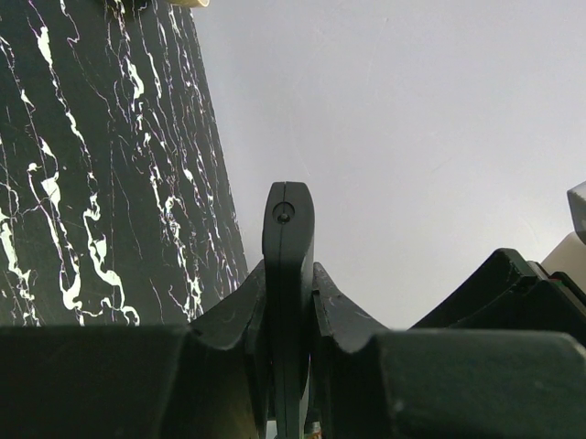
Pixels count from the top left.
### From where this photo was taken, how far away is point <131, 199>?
342mm.

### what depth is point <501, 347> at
33mm.

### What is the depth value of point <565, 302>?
161mm.

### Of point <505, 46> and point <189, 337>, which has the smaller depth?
Point <189, 337>.

